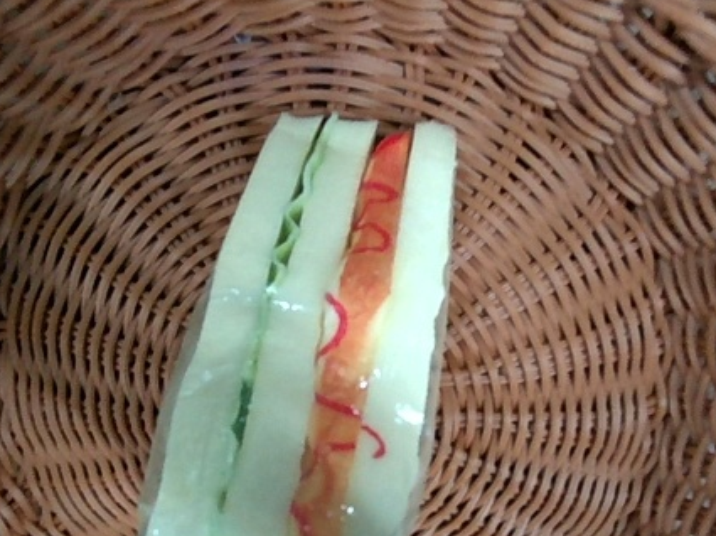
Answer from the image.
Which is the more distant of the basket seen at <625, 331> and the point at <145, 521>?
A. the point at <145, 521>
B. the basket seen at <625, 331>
B.
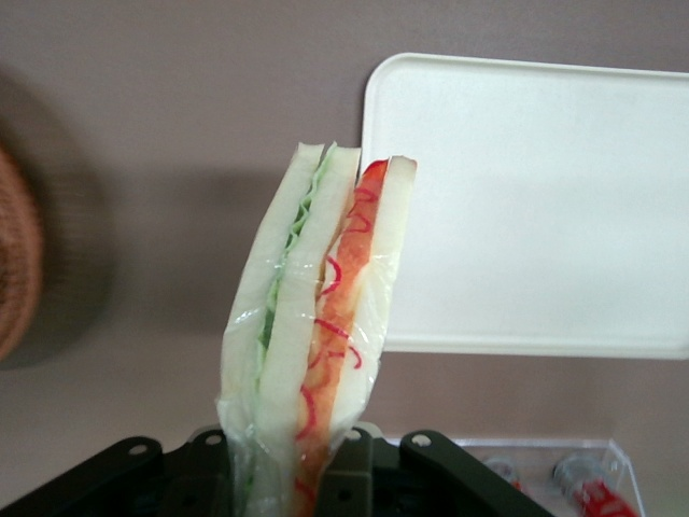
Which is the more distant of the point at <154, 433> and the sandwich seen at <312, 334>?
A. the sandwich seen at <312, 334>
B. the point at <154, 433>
B.
